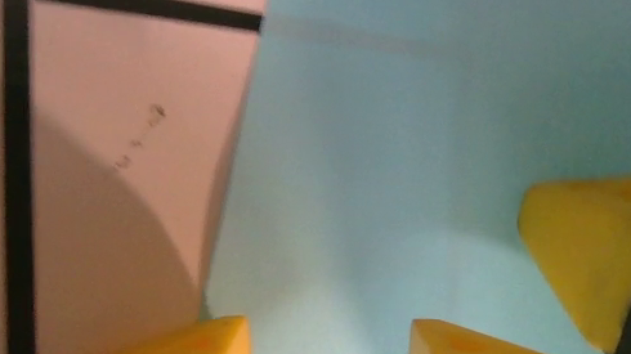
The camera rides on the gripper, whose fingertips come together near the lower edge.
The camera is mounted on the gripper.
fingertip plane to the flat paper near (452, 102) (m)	0.060
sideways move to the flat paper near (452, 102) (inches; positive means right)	+1.3
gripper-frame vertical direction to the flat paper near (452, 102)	up
